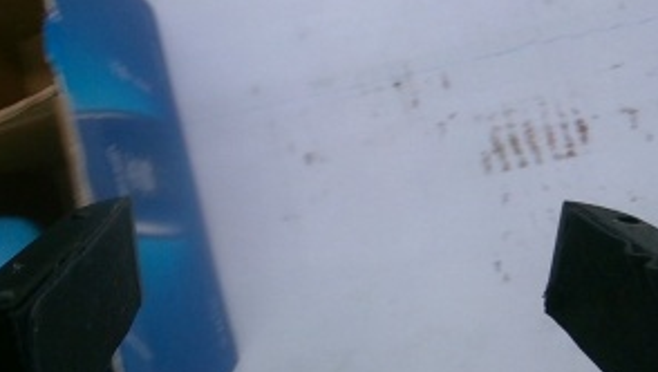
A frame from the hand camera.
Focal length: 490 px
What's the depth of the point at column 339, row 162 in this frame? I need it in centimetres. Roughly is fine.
32 centimeters
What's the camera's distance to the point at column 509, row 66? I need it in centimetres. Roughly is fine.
33 centimeters
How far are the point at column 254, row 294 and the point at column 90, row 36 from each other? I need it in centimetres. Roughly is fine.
19 centimeters
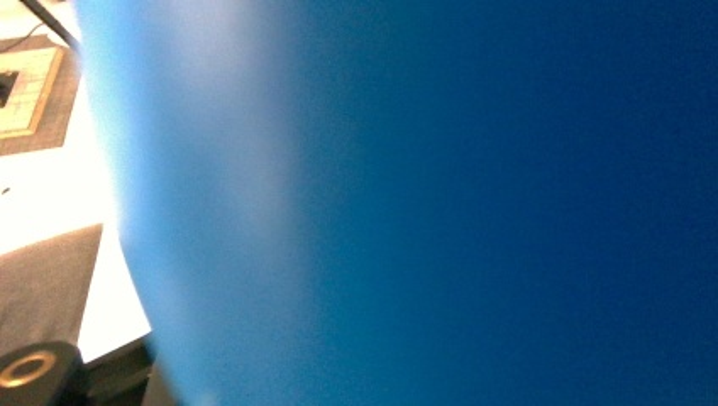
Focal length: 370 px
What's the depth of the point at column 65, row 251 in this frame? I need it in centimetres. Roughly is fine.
35 centimeters
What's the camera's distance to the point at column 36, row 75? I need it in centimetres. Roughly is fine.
105 centimeters
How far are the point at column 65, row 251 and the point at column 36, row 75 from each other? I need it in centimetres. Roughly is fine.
103 centimeters
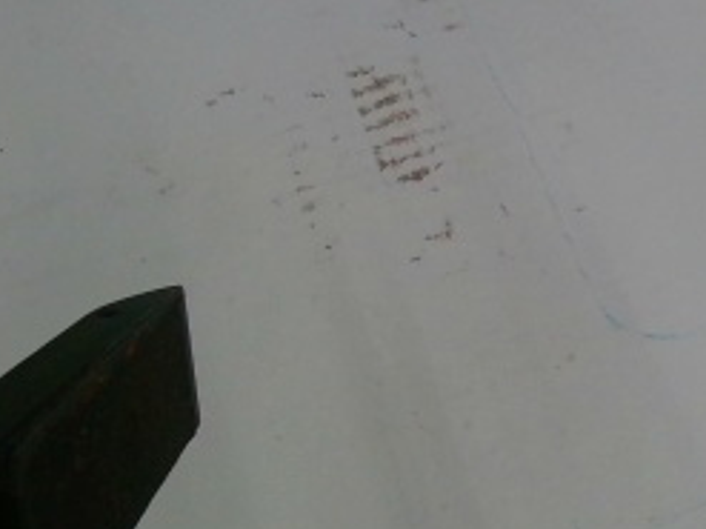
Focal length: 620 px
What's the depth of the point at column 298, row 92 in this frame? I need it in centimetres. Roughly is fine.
33 centimeters
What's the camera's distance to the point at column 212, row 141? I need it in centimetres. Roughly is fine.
32 centimeters
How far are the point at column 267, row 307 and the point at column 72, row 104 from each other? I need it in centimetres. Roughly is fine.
14 centimeters
